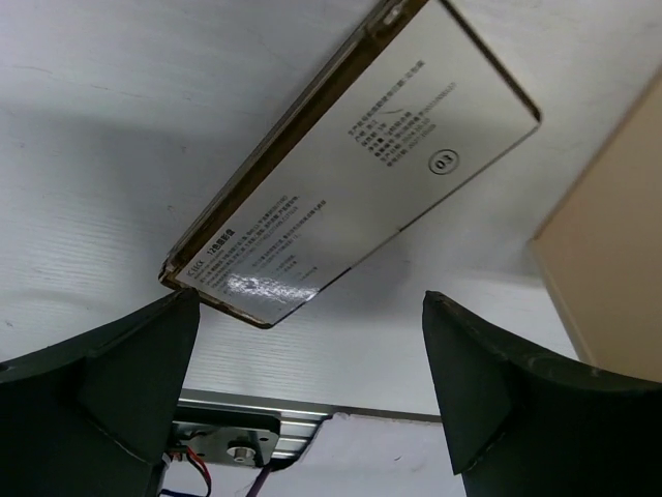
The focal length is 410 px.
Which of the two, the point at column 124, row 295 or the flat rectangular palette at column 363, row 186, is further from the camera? the point at column 124, row 295
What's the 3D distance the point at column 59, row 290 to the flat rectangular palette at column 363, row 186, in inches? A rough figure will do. 6 inches
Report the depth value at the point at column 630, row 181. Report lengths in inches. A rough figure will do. 4 inches
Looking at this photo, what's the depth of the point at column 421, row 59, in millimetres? 104 millimetres
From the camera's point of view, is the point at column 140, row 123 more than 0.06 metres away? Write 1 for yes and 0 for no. 1
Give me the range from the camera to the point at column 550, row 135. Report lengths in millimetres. 121 millimetres
